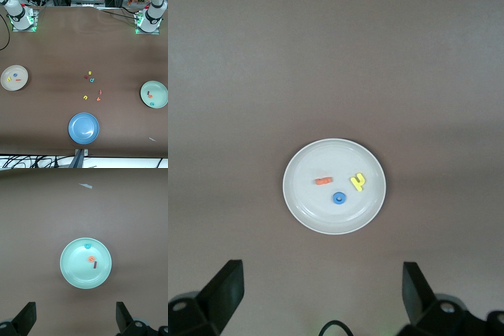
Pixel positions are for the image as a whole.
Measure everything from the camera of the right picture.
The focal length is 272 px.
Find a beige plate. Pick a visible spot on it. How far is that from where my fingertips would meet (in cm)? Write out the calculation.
Where the fingertips would meet: at (325, 267), depth ≈ 16.4 cm
Beige plate: at (317, 211), depth ≈ 55.8 cm
Forward = object depth - fingertip depth = 55.8 - 16.4 = 39.4 cm
Right of the fingertips ≈ -4.2 cm
Down from the fingertips ≈ 2.7 cm
Straight-line distance = sqrt(forward^2 + right^2 + down^2) = sqrt(39.4^2 + (-4.2)^2 + 2.7^2) = 39.7 cm
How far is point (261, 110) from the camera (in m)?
0.504
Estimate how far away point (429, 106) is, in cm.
49.8
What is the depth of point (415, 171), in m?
0.534
